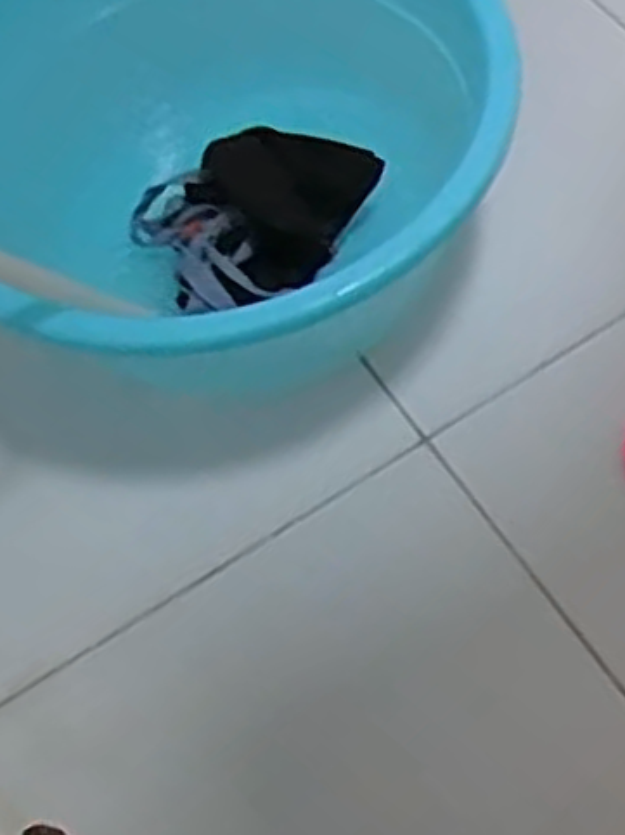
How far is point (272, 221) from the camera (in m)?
0.898
